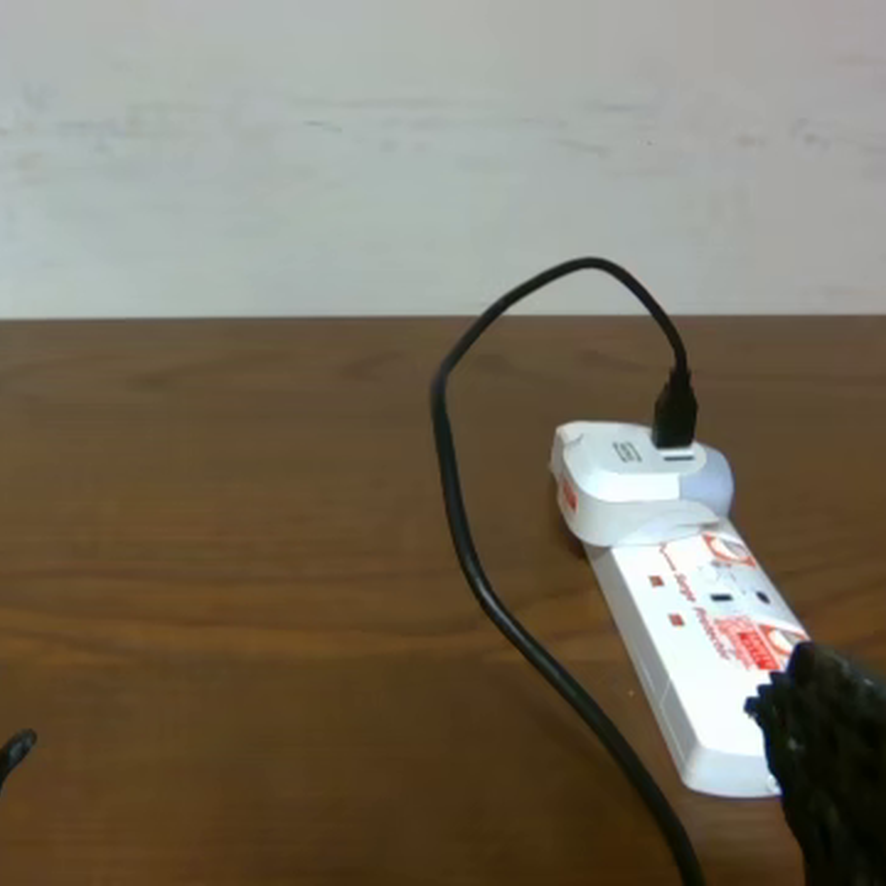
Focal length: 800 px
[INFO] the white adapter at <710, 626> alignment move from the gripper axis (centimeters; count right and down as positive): (+13.4, +11.9)
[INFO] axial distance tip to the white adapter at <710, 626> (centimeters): 17.5
